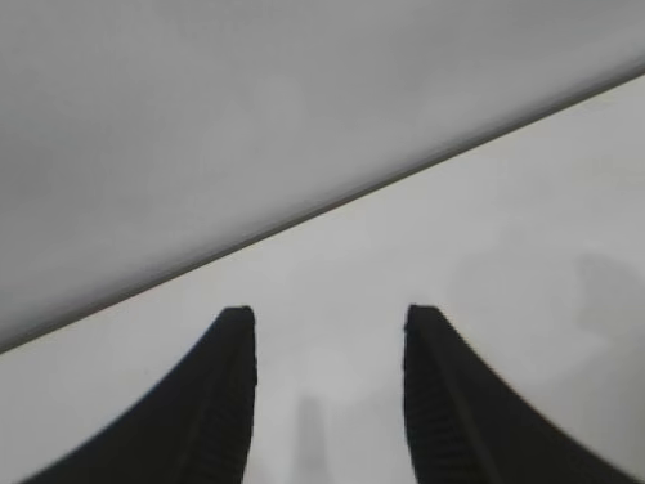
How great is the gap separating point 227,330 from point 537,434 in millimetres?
51

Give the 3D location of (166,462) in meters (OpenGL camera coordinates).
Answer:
(-0.017, -0.024, -0.074)

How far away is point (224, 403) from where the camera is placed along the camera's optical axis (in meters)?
0.093

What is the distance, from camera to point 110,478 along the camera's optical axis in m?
0.071

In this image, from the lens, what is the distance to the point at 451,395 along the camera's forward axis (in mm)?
91

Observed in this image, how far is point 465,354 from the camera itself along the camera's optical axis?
0.103 meters

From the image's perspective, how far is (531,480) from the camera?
72 mm

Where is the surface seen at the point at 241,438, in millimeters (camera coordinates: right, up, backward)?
(-13, -31, -108)

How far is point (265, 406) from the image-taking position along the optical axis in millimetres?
310

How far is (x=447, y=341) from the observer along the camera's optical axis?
10.6cm

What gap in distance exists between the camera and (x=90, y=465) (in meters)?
0.074

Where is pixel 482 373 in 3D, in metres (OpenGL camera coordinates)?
(0.023, -0.019, -0.097)

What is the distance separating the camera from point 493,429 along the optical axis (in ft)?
0.272
